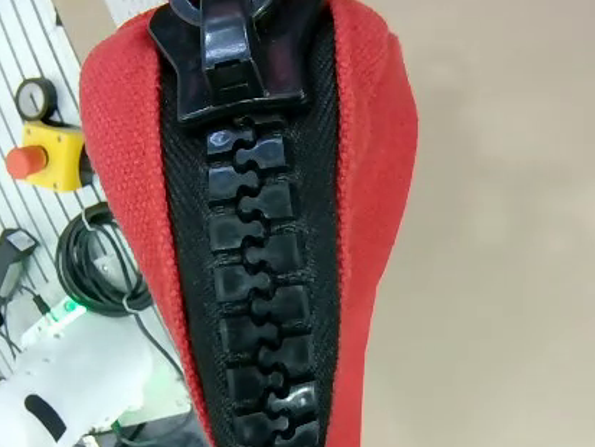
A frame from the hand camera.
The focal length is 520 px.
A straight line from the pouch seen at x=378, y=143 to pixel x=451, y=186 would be 0.312 metres long.
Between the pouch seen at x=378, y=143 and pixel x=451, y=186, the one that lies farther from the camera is pixel x=451, y=186.
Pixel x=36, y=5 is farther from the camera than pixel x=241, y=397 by 0.505 metres.
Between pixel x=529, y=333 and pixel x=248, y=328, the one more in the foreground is pixel x=248, y=328.
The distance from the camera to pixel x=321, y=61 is 0.079 metres.
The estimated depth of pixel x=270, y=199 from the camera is 0.070 metres.
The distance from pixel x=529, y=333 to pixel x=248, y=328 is 0.400 metres.
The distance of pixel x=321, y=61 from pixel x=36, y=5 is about 0.655 metres.
